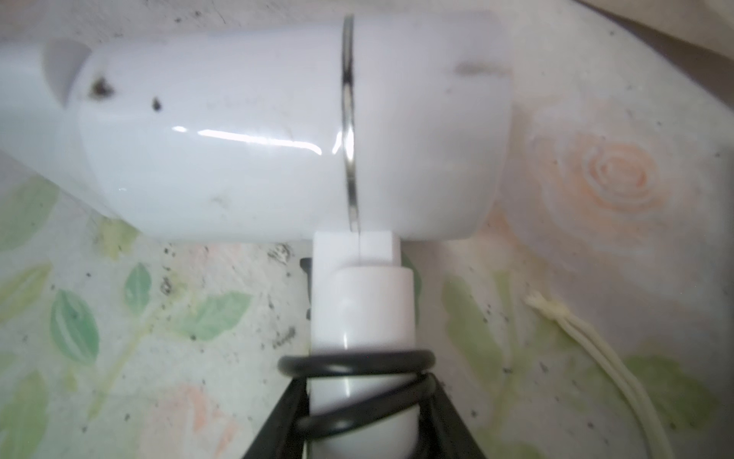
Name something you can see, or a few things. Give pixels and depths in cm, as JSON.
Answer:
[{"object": "white barrel", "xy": [238, 139], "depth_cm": 6.8}]

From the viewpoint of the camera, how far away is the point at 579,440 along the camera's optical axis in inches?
4.07

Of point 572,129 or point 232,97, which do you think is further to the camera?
point 572,129

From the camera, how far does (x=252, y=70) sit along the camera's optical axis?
0.069 meters

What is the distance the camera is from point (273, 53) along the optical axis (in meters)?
0.070

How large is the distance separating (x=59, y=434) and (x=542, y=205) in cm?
23.2

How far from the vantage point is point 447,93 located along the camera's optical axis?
0.065 metres

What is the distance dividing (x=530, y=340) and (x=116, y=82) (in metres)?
0.169

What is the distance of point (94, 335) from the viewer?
4.50 inches

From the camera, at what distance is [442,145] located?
0.219 feet

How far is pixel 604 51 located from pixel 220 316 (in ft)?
0.768

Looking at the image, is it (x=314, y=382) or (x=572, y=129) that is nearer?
(x=314, y=382)

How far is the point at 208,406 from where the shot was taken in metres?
0.108

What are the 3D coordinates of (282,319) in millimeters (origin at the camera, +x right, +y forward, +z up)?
(-34, 114, -33)

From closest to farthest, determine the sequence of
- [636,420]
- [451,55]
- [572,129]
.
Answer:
[451,55], [636,420], [572,129]

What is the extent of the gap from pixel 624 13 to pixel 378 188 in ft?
0.592

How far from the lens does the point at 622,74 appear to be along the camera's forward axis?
13.6cm

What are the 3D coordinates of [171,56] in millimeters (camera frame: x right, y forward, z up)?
(-54, 73, 49)
